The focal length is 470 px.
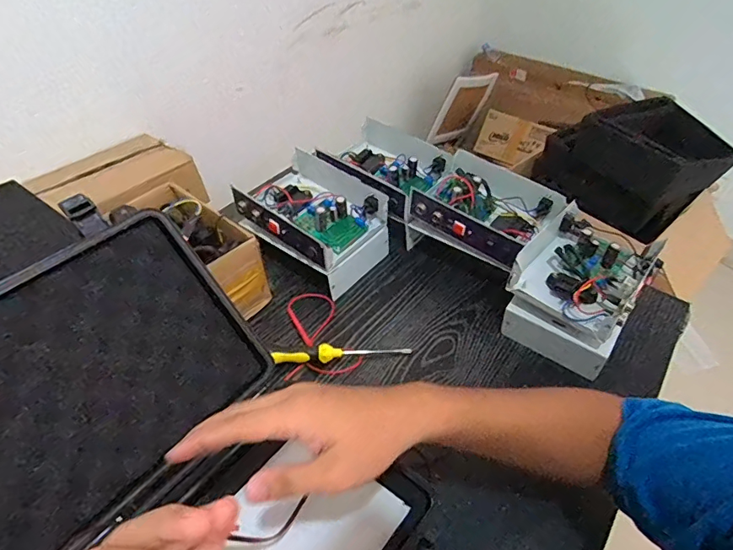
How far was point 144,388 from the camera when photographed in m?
0.47

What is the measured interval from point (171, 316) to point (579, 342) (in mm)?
488

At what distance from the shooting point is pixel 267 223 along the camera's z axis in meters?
0.73

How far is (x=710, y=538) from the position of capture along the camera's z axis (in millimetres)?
298

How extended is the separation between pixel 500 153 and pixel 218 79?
1.07 metres

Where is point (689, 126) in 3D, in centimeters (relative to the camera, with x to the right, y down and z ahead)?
(65.2, -29.9, 89.2)

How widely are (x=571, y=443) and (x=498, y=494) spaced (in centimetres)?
16.5

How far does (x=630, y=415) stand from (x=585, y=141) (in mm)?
712

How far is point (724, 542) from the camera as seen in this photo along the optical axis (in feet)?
0.94

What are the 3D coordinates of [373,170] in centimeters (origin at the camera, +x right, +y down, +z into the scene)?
(1.4, -18.1, 81.2)

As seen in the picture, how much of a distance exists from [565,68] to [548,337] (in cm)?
159.7

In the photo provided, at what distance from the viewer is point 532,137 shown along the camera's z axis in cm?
175.2

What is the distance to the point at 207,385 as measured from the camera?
0.50m

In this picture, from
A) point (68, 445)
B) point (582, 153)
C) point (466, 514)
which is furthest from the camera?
point (582, 153)

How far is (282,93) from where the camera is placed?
1.65 metres

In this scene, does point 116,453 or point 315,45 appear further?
point 315,45

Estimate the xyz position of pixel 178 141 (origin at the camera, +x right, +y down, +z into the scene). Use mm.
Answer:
(-627, -451, 1629)

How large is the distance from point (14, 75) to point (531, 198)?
1.47 metres

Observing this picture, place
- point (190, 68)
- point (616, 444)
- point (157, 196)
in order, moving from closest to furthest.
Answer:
1. point (616, 444)
2. point (157, 196)
3. point (190, 68)

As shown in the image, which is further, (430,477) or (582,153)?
(582,153)

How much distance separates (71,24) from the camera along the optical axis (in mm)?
1364

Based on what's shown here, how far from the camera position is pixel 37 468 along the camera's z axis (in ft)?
1.40

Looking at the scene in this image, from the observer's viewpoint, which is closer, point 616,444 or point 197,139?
point 616,444
